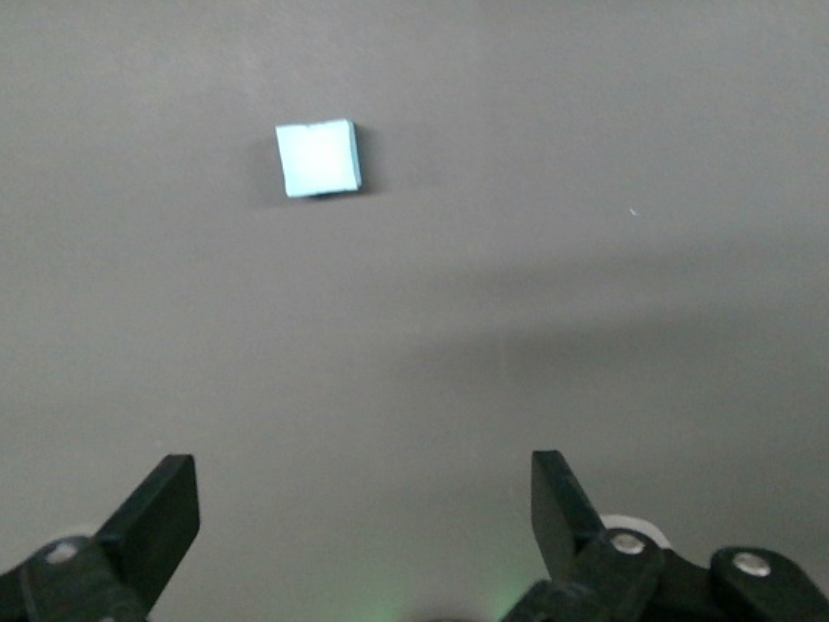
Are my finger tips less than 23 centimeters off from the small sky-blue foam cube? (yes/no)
No
